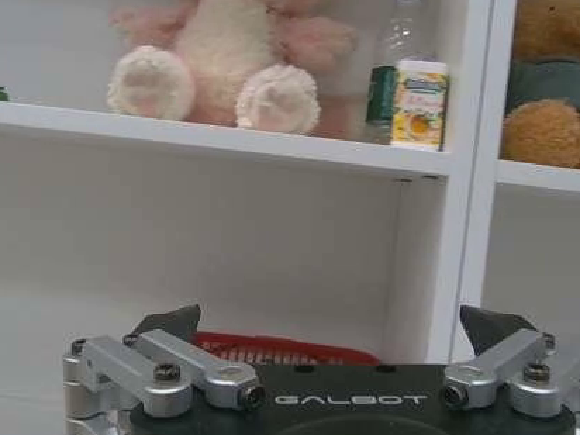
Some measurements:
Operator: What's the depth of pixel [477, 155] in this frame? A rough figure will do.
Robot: Approx. 44 centimetres.
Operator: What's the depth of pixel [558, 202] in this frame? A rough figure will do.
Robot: Approx. 67 centimetres.
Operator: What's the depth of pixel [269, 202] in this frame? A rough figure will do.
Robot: Approx. 69 centimetres.
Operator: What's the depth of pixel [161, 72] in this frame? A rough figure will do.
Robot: Approx. 46 centimetres.
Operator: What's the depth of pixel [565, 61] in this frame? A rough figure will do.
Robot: Approx. 56 centimetres.
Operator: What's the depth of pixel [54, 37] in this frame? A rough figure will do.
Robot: Approx. 68 centimetres.
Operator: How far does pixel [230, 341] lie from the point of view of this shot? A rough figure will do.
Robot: Approx. 68 centimetres.
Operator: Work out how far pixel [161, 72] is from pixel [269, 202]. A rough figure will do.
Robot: Approx. 26 centimetres.
